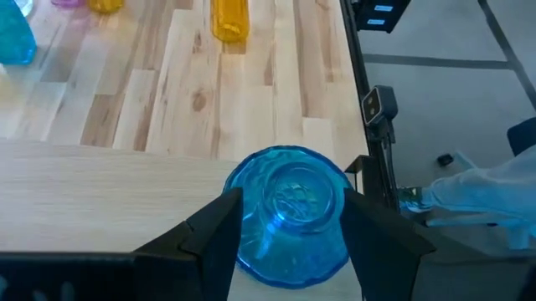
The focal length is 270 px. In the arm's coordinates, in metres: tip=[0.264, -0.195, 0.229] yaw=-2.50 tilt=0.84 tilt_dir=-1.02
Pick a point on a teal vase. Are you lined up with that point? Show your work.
Teal vase: at (288, 212)
Spot straight below the gripper: (294, 200)
Offset right in the image ~ -0.002 m
Offset up in the image ~ -0.005 m
Image right, in the arm's axes = (cos(yaw), sin(yaw)) = (cos(-2.50), sin(-2.50)) = (-0.801, -0.598)
Image up, in the arm's axes = (-sin(yaw), cos(yaw)) = (0.598, -0.801)
Move = offset right * image right + offset up * image up = -0.002 * (-0.801, -0.598) + (-0.005) * (0.598, -0.801) = (-0.001, 0.005) m
Target = tip + move = (0.264, -0.195) + (-0.001, 0.005) = (0.263, -0.190) m
Length of the move = sqrt((-0.001)**2 + 0.005**2) = 0.005 m
Lined up (within 0.02 m)? 0.005 < 0.02, so yes
